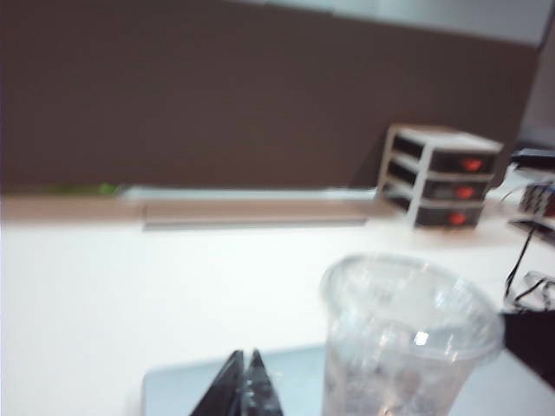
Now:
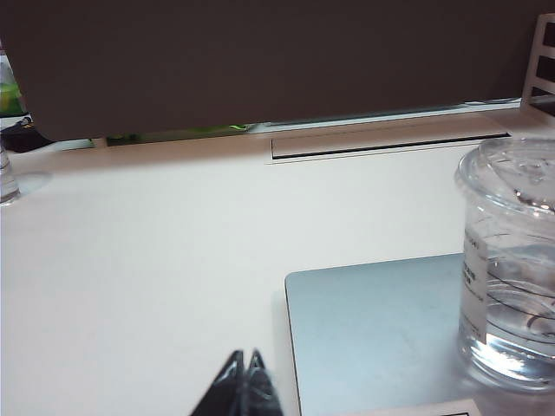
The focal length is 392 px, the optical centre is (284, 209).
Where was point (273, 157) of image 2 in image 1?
[145, 226]
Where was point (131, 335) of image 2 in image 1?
out of view
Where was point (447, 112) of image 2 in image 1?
[314, 195]
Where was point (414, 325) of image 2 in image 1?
out of view
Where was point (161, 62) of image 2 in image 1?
[22, 111]
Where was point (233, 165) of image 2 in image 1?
[95, 233]
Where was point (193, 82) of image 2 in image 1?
[59, 136]
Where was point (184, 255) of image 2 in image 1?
[17, 346]
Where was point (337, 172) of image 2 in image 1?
[211, 248]
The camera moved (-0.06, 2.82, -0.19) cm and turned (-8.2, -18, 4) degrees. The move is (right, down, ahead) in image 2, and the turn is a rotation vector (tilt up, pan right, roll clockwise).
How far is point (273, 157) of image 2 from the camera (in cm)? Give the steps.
Match in image 1: (145, 226)
Lens distortion: small
With the camera's turn undone = (145, 226) rotated by (8.2, 18, -4) degrees = (273, 175)
Shift in y = 175 - 157 = 18 px
Pixels from centre = 175 - 209 = -34 px
Depth = (focal length * move down - pixels from centre * move ahead) / shift = (392 * 2.82 - (-34) * (-0.19)) / 18 = (1105.44 - 6.46) / 18 = 1098.98 / 18 = 61.1 cm
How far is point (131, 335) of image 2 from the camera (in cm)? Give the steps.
Match in image 1: out of view, so can't triangulate
Depth ≈ 31.2 cm
